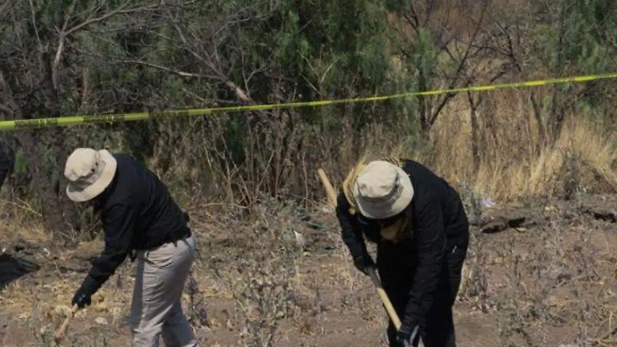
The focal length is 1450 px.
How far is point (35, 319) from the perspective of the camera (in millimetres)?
9342

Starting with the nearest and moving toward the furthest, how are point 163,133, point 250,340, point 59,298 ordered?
1. point 250,340
2. point 59,298
3. point 163,133

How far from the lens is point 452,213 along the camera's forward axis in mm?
7105

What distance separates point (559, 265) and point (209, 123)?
12.6ft

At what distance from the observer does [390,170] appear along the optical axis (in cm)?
663

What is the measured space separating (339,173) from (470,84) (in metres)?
1.82

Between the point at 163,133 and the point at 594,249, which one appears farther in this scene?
the point at 163,133

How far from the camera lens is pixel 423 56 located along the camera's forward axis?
537 inches

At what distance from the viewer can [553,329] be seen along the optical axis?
896cm

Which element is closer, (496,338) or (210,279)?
(496,338)

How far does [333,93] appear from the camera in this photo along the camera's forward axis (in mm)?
13052

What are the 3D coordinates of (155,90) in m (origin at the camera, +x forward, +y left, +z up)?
(12.85, 1.36, 0.74)

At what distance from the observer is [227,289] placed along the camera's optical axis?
984 centimetres

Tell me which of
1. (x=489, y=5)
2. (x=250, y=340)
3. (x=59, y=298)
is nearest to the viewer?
(x=250, y=340)

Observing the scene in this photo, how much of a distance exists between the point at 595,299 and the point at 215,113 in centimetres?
427

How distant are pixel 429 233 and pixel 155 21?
6.00m

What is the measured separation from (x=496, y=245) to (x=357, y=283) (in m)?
1.63

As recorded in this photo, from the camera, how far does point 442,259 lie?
6982 millimetres

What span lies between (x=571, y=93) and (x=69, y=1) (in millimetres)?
4803

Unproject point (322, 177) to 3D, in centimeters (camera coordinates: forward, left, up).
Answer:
(825, -8, -2)

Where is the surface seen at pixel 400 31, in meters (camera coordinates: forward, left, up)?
(13.67, -0.86, 1.33)

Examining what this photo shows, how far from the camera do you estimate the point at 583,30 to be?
14.7 m

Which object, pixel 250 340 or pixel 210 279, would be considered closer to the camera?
pixel 250 340
